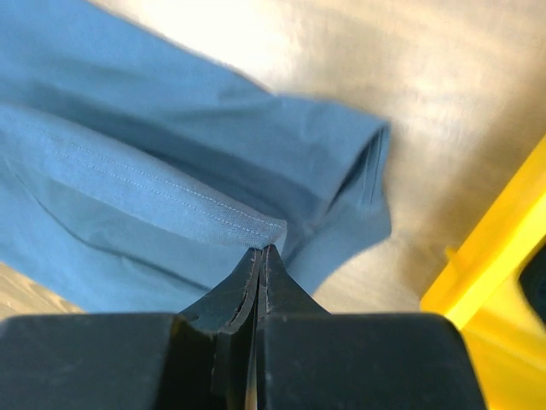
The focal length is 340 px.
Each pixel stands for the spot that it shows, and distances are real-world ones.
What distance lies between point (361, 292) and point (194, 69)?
188mm

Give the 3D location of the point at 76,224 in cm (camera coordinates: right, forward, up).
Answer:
(-15.7, 26.4, -1.3)

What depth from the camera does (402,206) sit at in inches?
8.35

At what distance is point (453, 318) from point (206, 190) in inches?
5.29

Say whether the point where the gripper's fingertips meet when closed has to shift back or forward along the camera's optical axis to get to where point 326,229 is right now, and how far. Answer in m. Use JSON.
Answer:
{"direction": "forward", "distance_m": 0.073}

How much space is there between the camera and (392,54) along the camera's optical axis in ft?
0.611

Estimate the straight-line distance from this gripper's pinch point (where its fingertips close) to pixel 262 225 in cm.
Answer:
1.4

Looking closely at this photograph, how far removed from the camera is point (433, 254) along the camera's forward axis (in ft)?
0.712

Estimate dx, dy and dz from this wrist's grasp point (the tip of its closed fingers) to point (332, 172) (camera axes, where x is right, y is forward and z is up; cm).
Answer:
(3.9, 4.6, 4.0)

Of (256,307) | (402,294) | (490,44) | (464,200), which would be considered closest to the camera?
(256,307)

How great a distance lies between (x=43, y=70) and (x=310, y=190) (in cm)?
20.9

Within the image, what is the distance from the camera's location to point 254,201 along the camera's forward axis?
8.86 inches

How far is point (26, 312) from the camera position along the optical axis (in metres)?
0.338

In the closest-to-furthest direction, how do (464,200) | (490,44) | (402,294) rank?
(490,44), (464,200), (402,294)

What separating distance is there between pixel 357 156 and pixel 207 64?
110mm

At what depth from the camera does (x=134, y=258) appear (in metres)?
0.264

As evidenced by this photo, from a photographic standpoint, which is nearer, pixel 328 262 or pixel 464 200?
pixel 464 200

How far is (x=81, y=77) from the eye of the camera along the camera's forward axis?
235 mm

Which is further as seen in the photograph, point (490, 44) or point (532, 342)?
point (532, 342)

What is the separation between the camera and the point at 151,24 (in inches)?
8.41

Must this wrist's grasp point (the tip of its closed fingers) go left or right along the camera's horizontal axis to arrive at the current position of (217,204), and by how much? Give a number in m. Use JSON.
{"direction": "left", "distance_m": 0.022}

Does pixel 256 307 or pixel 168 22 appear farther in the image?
pixel 168 22

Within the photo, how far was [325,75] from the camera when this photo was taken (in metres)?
0.198

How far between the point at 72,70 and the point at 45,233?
0.443 ft

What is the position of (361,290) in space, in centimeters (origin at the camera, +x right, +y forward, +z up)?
(6.1, 23.9, -5.9)

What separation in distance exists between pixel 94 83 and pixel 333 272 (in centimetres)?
21.3

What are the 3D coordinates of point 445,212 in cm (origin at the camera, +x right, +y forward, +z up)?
(10.5, 20.7, -0.3)
